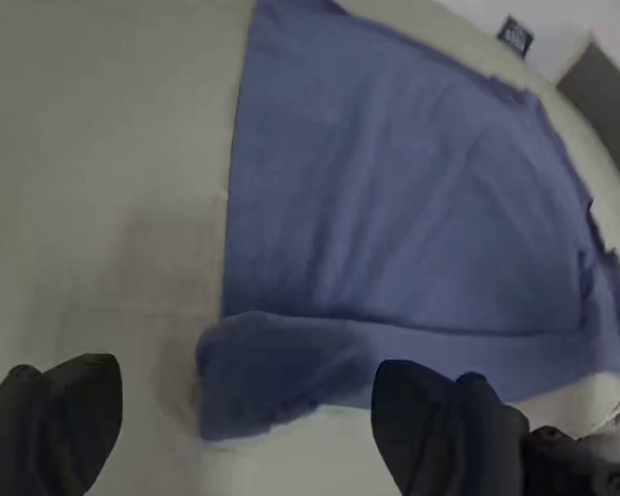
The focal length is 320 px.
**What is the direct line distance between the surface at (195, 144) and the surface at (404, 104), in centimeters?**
20.4 centimeters

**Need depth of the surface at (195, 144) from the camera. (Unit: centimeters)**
17.3 centimeters

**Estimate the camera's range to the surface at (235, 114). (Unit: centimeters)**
19.4 centimeters

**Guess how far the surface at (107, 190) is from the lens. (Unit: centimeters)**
14.1 centimeters

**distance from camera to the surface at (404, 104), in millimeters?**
277 millimeters

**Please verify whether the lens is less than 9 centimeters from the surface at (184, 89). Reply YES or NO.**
NO

